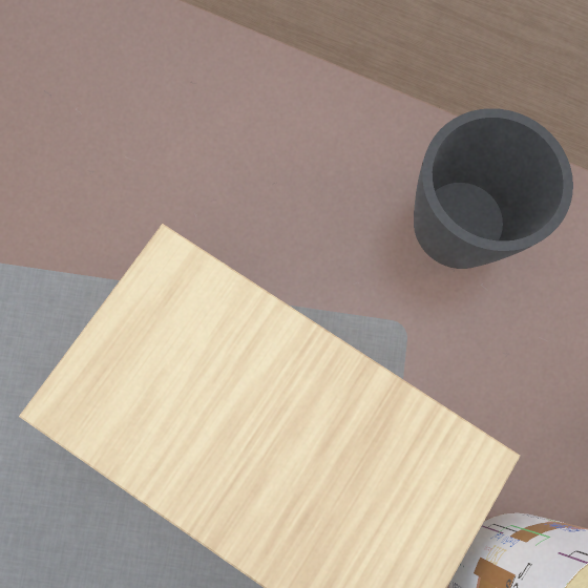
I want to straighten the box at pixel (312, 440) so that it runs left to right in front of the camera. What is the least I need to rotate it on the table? ~33°.
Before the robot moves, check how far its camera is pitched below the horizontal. ~77°.
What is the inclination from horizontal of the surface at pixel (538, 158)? ~84°.
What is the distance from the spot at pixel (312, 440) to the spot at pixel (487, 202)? ~16cm.
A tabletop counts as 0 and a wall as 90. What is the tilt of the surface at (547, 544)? ~90°.
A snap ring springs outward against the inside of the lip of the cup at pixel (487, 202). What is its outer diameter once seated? ~6cm.
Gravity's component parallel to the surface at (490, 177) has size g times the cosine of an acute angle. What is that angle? ~10°.
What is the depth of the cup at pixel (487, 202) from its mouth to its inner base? ~6cm.
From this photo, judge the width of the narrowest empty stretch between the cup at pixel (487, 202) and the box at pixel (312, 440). ~6cm.
